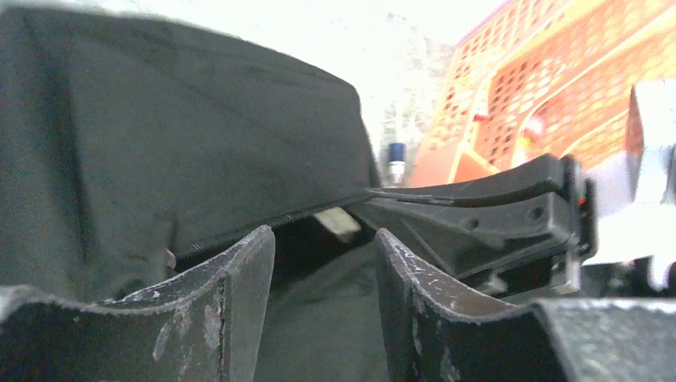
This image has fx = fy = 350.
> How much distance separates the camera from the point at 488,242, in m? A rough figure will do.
The depth is 0.18 m.
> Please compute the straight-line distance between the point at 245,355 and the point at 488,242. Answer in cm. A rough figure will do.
About 13 cm.
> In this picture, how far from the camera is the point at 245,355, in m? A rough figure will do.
Roughly 0.10 m.
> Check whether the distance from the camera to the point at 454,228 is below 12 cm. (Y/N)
N
